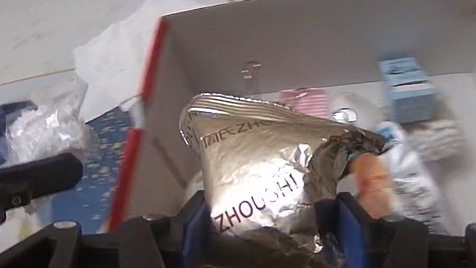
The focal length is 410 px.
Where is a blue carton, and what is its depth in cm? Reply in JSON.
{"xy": [410, 87], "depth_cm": 27.9}
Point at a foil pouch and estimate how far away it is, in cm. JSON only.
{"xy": [274, 169], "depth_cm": 12.7}
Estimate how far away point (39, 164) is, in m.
0.157
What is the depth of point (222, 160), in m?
0.135
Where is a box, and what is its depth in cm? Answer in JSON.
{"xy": [317, 27], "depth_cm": 33.4}
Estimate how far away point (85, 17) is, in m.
0.545
